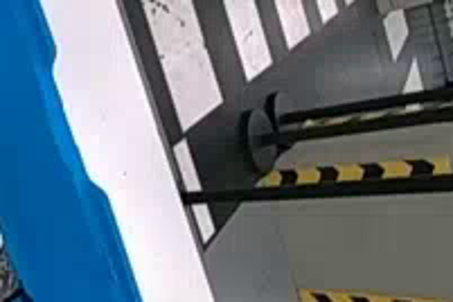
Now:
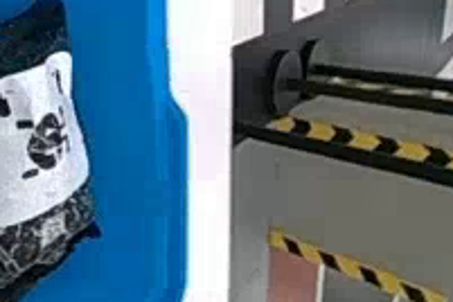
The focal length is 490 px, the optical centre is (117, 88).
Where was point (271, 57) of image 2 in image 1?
[239, 120]
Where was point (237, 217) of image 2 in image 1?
[258, 285]
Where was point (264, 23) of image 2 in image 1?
[221, 91]
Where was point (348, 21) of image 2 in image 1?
[298, 67]
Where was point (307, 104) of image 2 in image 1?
[287, 154]
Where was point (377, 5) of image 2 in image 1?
[320, 46]
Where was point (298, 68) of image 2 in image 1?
[267, 123]
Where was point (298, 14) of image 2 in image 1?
[250, 74]
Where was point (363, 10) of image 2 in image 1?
[309, 53]
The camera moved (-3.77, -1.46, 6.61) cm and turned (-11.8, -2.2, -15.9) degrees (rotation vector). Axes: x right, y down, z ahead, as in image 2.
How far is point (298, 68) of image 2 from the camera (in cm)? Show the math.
Match in image 1: (267, 123)
Lens distortion: small
With the camera's turn undone = (267, 123) rotated by (11.8, 2.2, 15.9) degrees = (286, 66)
Disparity in x = 286 - 298 = -12 px
Pixels from centre = 286 - 117 = 169 px
Depth = (focal length * move right - pixels from centre * move ahead) / disparity = (490 * (-3.77) - 169 * 6.61) / (-12) = (-1847.3 - 1117.09) / (-12) = -2964.39 / (-12) = 247.0 cm
